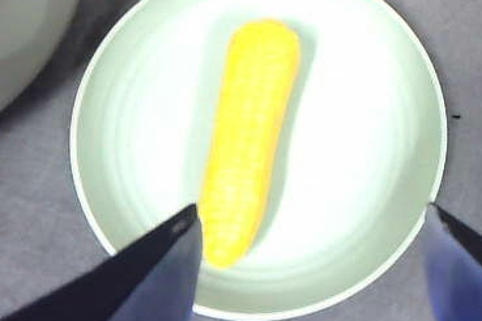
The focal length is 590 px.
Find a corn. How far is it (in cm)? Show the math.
Pixel: (247, 140)
Endpoints: (212, 136), (276, 151)
Size in pixels = sqrt((276 - 212)^2 + (151 - 136)^2) = 66 px
Actual size: about 3.3 cm
Depth = focal length * actual size / size in pixels = 590 * 3.3 / 66 = 29.5 cm
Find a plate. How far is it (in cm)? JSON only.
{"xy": [387, 108], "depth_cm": 33.8}
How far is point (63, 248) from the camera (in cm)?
31.9
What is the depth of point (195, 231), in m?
0.113
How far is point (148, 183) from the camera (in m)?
0.324
